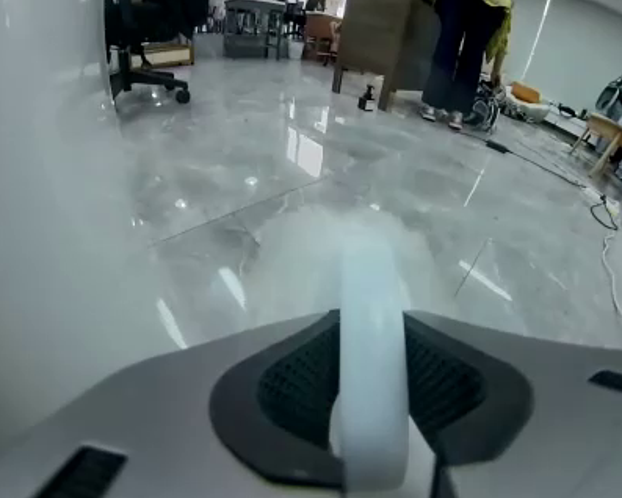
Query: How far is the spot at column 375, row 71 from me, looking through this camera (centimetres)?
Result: approx. 102.8 cm
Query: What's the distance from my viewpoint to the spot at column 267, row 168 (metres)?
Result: approx. 0.591 m
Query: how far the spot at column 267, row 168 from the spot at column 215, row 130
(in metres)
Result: approx. 0.321 m
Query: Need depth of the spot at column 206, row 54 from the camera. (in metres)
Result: approx. 2.304 m
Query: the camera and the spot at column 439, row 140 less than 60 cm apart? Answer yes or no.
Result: no
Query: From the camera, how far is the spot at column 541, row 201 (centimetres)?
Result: approx. 60.0 cm
